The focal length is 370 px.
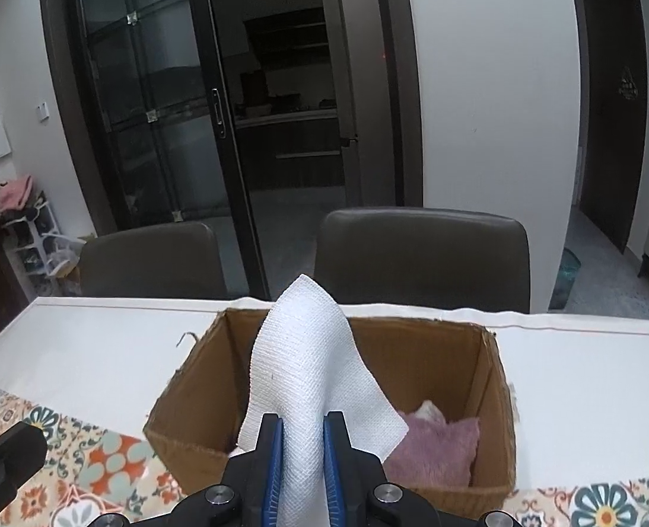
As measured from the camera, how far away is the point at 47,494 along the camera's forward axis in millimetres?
276

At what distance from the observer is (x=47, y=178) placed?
1.503m

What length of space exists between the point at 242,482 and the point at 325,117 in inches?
126.25

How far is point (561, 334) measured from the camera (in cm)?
45.3

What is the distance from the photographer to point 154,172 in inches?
61.33

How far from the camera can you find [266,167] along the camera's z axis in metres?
3.356

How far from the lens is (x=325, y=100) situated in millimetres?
3229

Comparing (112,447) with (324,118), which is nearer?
(112,447)

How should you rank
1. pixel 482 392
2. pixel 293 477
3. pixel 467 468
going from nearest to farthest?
pixel 293 477, pixel 467 468, pixel 482 392

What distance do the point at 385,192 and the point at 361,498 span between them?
1500 millimetres

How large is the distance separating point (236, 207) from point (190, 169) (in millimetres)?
281

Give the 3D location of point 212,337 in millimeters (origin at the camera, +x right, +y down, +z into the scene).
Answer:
(-94, 61, 292)

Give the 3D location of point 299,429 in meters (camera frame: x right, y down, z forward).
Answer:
(-0.007, 0.050, 0.102)

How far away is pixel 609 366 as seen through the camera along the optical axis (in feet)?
1.261

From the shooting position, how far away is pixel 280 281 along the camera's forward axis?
208.9 cm

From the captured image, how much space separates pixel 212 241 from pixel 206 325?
16.6 cm

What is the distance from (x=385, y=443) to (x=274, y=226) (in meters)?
2.725

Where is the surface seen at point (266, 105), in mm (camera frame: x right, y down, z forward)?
(-531, -1560, 3316)

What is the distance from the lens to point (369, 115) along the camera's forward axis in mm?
1383

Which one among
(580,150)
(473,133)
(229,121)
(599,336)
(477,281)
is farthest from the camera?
(580,150)

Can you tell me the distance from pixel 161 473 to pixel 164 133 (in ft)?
4.900

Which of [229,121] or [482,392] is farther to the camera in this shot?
[229,121]
